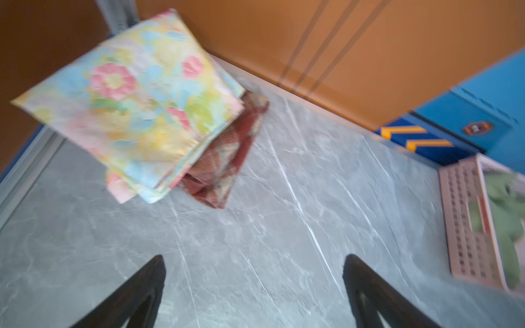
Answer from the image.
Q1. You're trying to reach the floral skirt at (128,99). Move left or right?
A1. Left, as far as I can tell.

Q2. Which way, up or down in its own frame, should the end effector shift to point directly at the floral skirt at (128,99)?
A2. In the tool frame, pointing straight at the floral skirt at (128,99) requires the gripper to move up.

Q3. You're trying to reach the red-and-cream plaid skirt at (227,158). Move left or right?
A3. Left, as far as I can tell.

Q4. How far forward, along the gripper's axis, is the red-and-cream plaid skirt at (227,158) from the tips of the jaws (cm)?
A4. 19.4 centimetres in the pointing direction.

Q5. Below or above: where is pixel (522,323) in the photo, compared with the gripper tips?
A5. Pixel (522,323) appears below the gripper tips in the photo.

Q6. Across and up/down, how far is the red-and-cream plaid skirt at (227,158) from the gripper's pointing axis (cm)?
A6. Move 4.1 centimetres to the left and 3.7 centimetres down.

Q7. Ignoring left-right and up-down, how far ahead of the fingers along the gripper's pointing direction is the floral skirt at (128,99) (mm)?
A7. Still 188 millimetres.

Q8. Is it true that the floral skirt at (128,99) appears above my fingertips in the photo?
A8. Yes.

